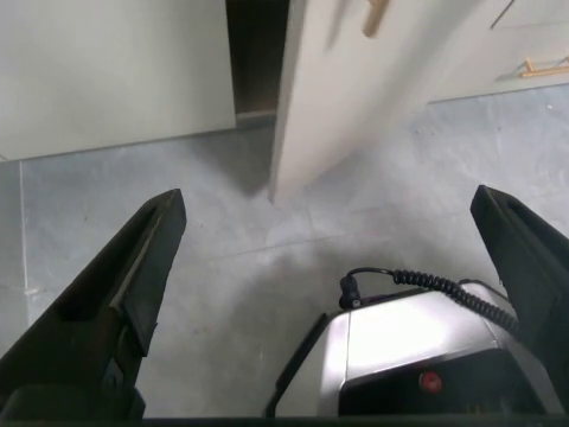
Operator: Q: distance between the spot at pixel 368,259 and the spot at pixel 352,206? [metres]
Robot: 0.117 m
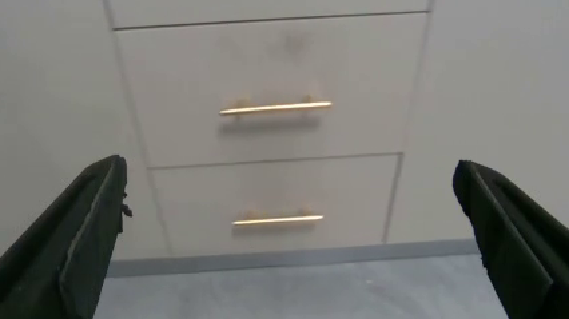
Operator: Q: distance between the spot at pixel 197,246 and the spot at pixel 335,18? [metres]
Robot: 0.500 m
